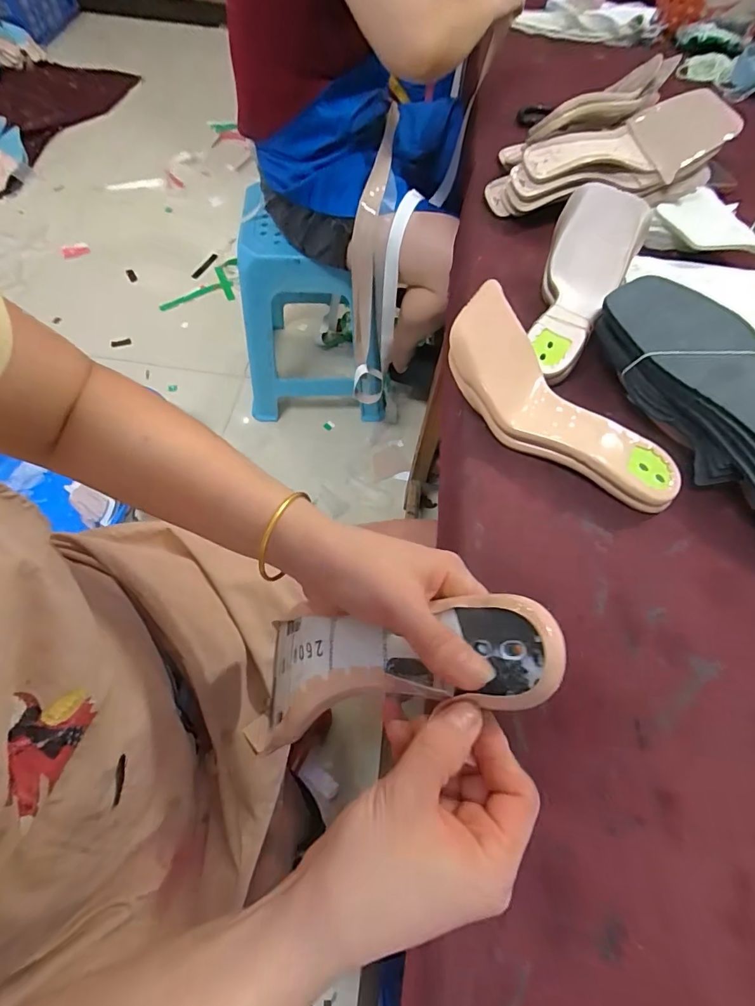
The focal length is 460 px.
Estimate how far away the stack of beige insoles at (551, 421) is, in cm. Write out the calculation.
Edge pixels: (460, 310), (661, 512)
True size: about 25.4 cm
Size in pixels = sqrt((661 - 460)^2 + (512 - 310)^2) = 285 px
Distance = focal length * true size / size in pixels = 460 * 25.4 / 285 = 41.0 cm
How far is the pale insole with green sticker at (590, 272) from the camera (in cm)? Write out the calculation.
Edge pixels: (639, 197), (547, 382)
True size: about 22.3 cm
Size in pixels = sqrt((639 - 547)^2 + (382 - 197)^2) = 207 px
Distance = focal length * true size / size in pixels = 460 * 22.3 / 207 = 49.6 cm
